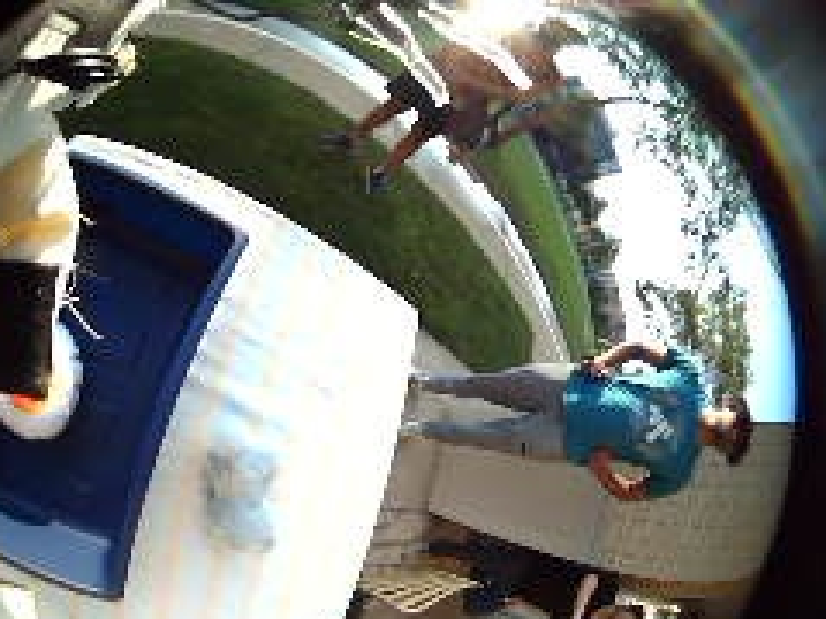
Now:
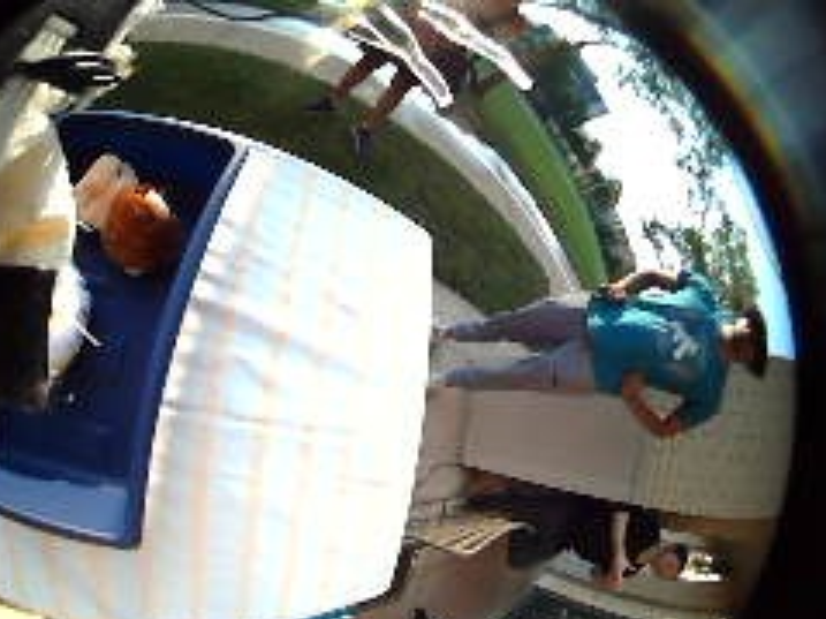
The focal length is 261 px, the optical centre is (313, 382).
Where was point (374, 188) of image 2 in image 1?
[376, 239]
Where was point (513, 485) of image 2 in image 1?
[474, 537]
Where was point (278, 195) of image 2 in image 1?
[276, 273]
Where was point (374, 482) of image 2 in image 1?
[333, 545]
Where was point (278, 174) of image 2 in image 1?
[278, 250]
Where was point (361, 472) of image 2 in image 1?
[321, 537]
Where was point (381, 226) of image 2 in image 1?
[371, 308]
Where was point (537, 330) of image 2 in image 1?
[514, 394]
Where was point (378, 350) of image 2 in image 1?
[351, 429]
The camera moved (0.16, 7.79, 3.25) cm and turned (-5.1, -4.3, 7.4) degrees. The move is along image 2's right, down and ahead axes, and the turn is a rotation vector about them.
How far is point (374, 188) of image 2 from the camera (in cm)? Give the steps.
Match in image 1: (376, 239)
Lens distortion: too large to triangulate
Depth ≈ 132.7 cm
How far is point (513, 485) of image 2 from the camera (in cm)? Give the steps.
Match in image 1: (474, 537)
Lens distortion: too large to triangulate
Depth ≈ 148.1 cm
